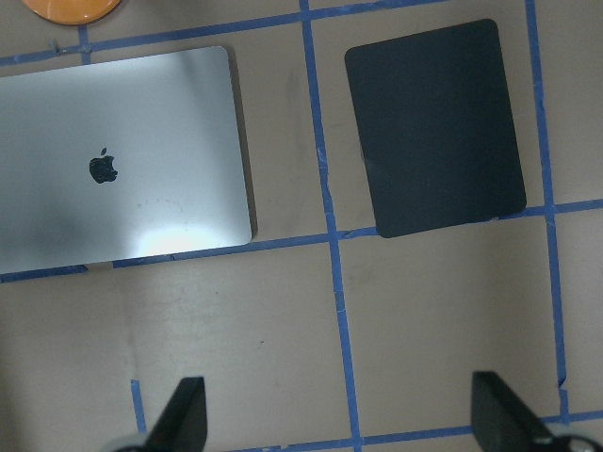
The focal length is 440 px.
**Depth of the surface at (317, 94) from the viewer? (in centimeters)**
~47.3 cm

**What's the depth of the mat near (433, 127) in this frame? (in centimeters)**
~47.0 cm

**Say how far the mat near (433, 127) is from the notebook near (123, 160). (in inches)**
~13.3 in

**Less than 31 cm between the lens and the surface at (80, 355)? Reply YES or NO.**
NO

